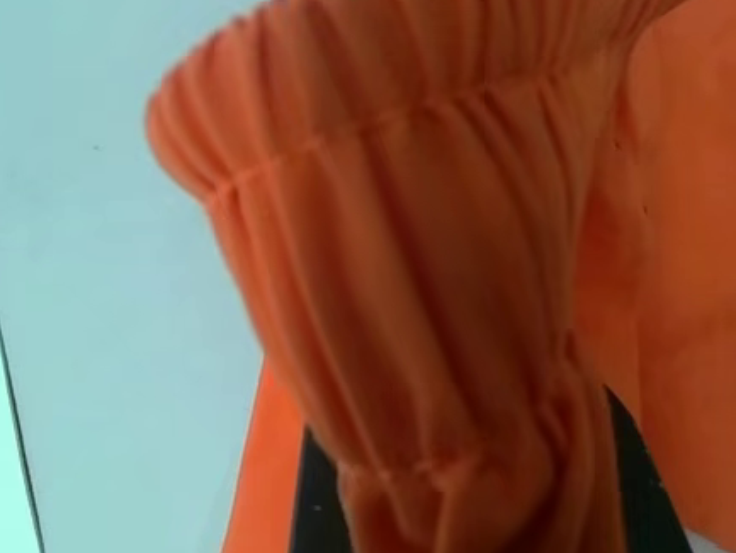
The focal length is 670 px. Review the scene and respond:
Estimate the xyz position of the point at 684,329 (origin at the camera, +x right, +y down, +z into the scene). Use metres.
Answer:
(0.076, 0.013, 0.161)

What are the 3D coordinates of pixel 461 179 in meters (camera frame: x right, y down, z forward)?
(0.010, -0.010, 0.070)

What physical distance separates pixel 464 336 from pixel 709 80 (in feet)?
0.439

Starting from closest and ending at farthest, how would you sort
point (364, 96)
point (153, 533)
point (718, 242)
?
point (364, 96) → point (718, 242) → point (153, 533)

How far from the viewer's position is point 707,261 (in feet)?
0.526

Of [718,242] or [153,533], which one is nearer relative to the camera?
[718,242]

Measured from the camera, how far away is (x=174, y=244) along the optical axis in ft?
0.802

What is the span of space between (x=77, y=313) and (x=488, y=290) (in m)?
0.225

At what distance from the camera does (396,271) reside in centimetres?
7.0

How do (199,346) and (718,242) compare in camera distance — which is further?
(199,346)

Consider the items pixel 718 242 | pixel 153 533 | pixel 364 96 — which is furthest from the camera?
pixel 153 533

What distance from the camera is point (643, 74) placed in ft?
0.533

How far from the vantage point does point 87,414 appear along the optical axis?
0.823ft

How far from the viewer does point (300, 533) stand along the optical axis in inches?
2.86

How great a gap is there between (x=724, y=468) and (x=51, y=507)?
0.735ft

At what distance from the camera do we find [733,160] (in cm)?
16.3

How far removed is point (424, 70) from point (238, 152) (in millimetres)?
21

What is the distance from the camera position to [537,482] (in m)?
0.070

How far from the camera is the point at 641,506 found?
2.80 inches

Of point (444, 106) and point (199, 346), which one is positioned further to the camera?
point (199, 346)

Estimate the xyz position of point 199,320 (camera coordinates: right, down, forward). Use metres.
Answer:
(-0.059, 0.015, 0.236)

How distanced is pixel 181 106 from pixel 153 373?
18.7 cm
